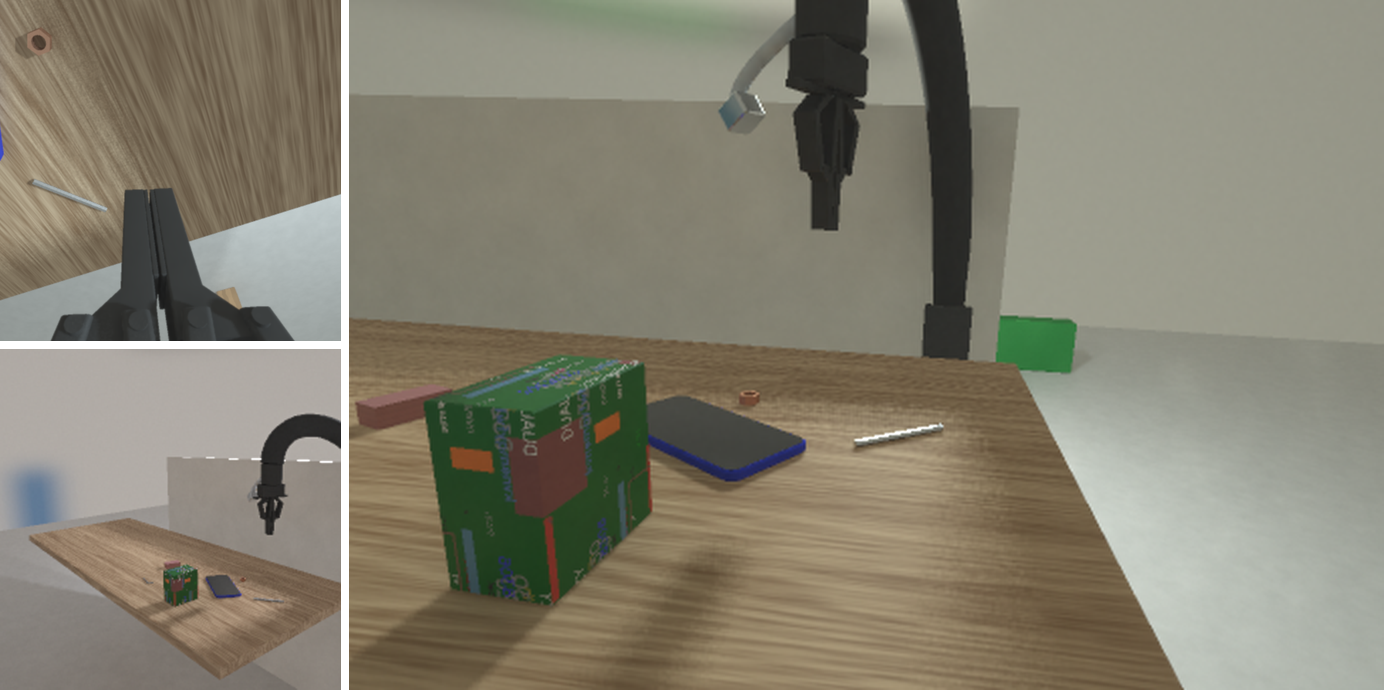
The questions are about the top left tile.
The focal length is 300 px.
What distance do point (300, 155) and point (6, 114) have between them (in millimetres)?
276

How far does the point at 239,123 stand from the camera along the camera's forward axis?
11.16 inches

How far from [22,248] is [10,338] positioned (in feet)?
6.14

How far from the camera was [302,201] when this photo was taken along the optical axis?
353 mm

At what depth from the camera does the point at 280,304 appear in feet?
6.06

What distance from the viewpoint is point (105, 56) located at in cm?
23.0

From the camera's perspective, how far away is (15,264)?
348mm

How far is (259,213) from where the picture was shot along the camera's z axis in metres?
0.35

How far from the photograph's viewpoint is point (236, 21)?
23.3 centimetres

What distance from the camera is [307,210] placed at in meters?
1.42

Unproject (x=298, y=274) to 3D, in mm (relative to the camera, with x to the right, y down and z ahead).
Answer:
(658, 547, 1696)

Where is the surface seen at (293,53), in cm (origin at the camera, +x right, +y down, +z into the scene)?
(9.5, -9.3, 25.5)

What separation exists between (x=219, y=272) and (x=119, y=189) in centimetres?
142.1

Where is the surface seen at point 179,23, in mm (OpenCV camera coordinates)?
(6, -109, 227)

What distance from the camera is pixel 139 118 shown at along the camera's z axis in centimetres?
26.4

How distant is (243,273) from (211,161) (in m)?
1.47
